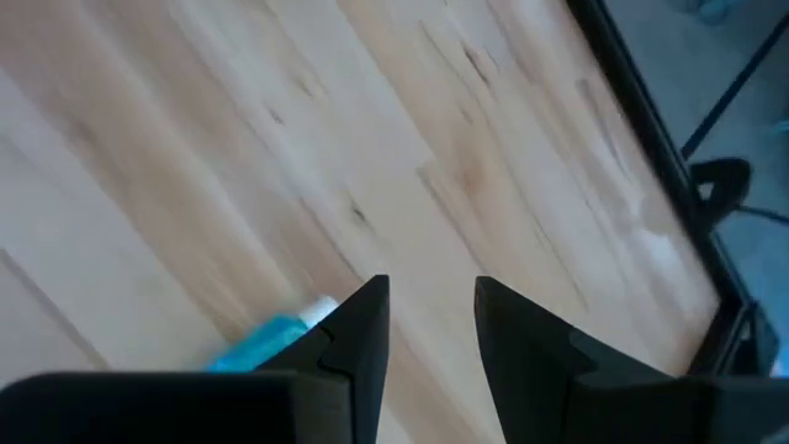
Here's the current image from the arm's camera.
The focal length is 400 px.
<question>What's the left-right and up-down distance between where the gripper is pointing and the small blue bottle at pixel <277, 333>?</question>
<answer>Left 0.069 meters, down 0.069 meters.</answer>
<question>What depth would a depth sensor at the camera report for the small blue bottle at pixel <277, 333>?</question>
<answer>0.204 meters.</answer>
